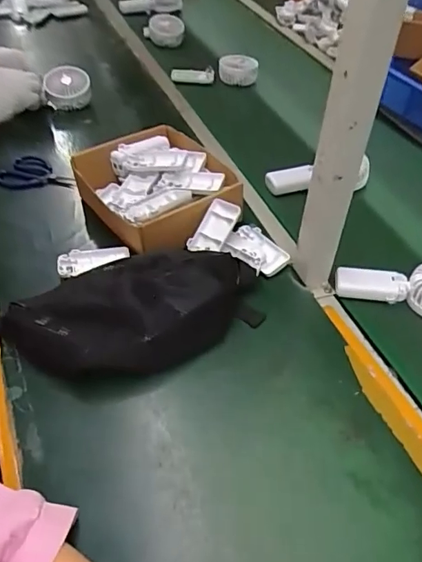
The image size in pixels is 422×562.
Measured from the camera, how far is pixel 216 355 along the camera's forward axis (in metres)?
0.579

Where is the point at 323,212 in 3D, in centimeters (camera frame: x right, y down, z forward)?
(13.9, -8.5, 61.7)

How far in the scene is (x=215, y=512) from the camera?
0.460 meters

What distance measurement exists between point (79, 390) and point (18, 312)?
0.119 metres

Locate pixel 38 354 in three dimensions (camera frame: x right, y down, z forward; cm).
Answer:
(-19.5, 8.3, 56.8)

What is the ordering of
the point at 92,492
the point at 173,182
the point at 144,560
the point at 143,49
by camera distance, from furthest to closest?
the point at 143,49
the point at 173,182
the point at 92,492
the point at 144,560

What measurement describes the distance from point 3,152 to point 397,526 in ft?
2.694

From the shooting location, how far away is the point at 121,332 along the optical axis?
0.551 meters

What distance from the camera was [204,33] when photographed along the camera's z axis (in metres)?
1.622

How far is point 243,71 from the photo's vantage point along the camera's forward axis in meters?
1.124

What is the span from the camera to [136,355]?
1.815 ft

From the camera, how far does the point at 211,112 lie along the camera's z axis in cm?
115.0

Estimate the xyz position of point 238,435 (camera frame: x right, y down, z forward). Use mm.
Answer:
(29, 163, 511)

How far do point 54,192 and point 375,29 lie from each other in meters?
0.551

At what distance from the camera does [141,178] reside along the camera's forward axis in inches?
30.62

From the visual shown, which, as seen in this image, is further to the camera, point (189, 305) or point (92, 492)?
point (189, 305)

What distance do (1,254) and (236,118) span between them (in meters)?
0.603

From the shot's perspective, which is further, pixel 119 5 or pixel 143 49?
pixel 119 5

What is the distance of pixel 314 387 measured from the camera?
552 millimetres

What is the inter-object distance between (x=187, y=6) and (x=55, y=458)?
153.3 cm

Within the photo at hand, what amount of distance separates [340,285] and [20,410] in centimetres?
42.2

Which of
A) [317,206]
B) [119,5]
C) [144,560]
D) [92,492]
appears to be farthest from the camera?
[119,5]
